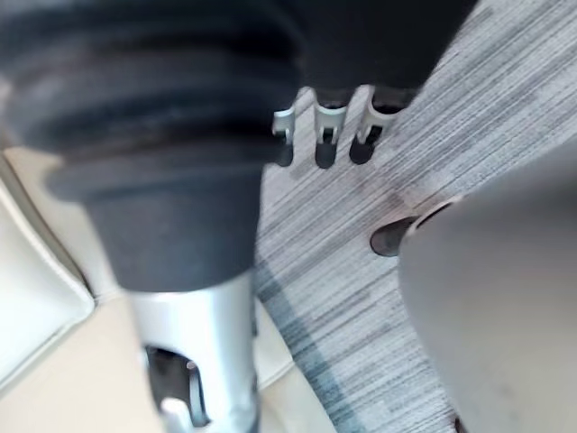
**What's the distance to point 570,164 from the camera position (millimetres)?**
110mm

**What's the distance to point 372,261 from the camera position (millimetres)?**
533mm

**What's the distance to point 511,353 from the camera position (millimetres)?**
101mm

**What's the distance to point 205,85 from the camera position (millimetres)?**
48mm

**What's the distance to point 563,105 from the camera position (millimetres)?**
446mm

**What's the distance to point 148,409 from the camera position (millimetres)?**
274mm

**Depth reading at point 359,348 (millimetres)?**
528mm

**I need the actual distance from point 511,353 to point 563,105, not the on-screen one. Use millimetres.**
582mm

